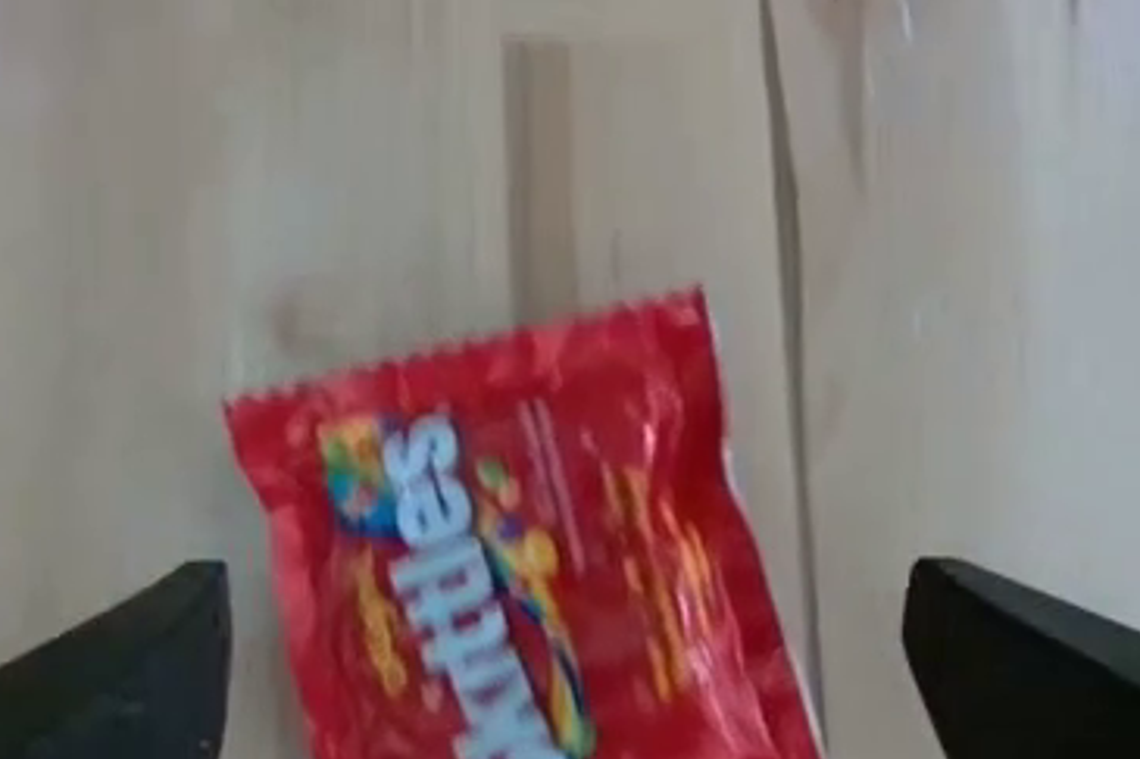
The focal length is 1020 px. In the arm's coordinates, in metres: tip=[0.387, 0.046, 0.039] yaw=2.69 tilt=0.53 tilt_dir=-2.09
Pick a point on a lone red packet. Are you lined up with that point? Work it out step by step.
Lone red packet: pixel (526, 623)
Where the gripper would land: (567, 617)
Gap right in the picture ≈ -0.005 m
Gap up in the picture ≈ 0.000 m
Picture right, in the arm's axes = (cos(yaw), sin(yaw)) = (cos(2.69), sin(2.69)) = (-0.900, 0.436)
Picture up, in the arm's axes = (-sin(yaw), cos(yaw)) = (-0.436, -0.900)
Move = gap right · picture right + gap up · picture up = -0.005 · (-0.900, 0.436) + 0.000 · (-0.436, -0.900) = (0.005, -0.002) m
Goal = tip + move = (0.387, 0.046) + (0.005, -0.002) = (0.392, 0.044) m
Distance to move = √(0.005² + (-0.002)²) = 0.005 m
Lined up (within 0.02 m)? 0.005 < 0.02, so yes
